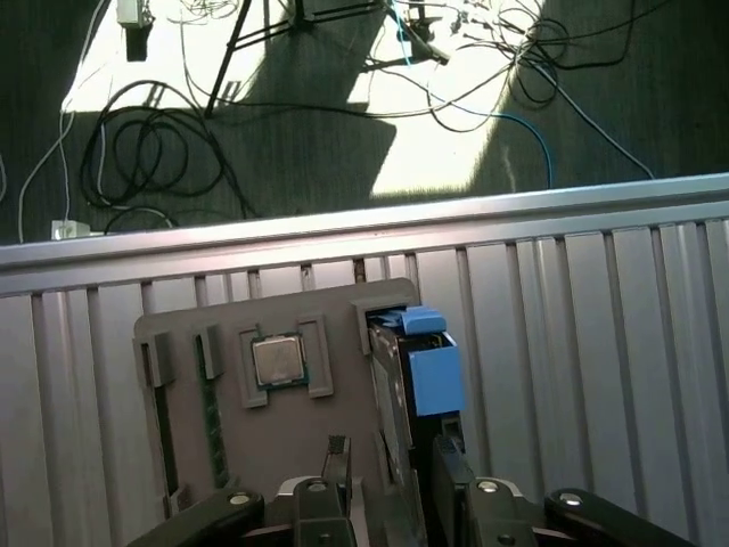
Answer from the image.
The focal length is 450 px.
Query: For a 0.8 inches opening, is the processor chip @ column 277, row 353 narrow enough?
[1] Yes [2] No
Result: [2] No
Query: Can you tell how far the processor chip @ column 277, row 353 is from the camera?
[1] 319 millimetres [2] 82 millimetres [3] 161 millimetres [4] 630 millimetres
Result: [1] 319 millimetres
